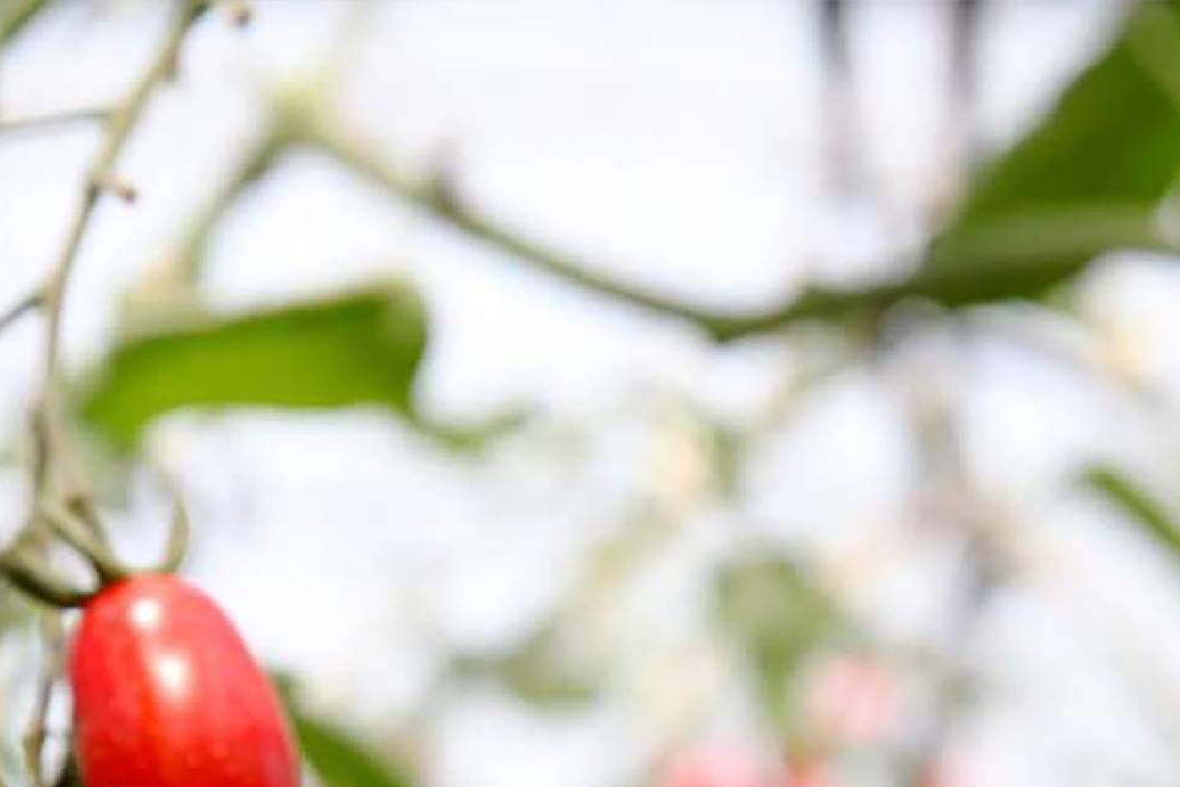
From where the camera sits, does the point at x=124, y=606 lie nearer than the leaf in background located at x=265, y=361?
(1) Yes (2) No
1
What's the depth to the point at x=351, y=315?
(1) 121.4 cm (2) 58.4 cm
2
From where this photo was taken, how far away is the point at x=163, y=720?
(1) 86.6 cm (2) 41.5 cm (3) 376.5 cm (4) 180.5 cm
2
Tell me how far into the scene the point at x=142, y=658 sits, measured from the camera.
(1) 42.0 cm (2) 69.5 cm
1
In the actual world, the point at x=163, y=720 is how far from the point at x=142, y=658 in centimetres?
0.9 cm
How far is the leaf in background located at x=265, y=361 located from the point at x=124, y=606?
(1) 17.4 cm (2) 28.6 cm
1
